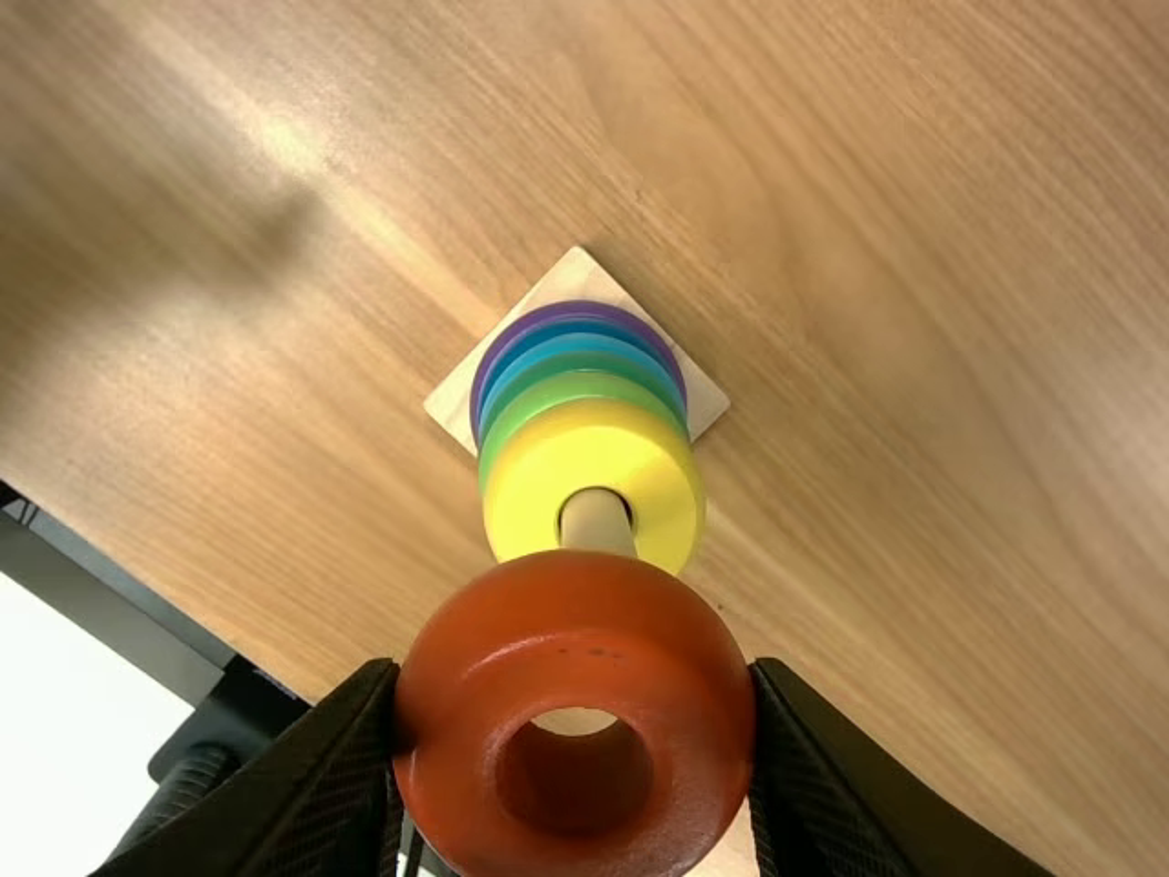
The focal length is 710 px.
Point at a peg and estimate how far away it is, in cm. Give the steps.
Position in the image: (596, 525)
Edges: (559, 515), (630, 525)
Size in pixels = √((630 − 559)² + (525 − 515)²) = 72 px
Physical size ≈ 1.5 cm
Depth = focal length × physical size ÷ size in pixels = 710 × 1.5 ÷ 72 = 14.8 cm
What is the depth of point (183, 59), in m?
0.25
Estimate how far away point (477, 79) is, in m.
0.26
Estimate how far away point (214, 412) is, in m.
0.28
